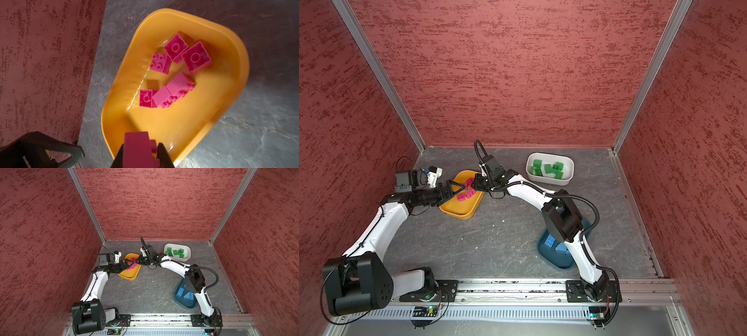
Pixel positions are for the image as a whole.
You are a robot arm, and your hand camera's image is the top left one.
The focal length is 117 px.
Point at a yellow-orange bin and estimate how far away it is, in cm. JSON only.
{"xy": [235, 94], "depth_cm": 10.6}
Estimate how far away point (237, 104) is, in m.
0.154
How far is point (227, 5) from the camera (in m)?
0.170
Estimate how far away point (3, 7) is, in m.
0.291
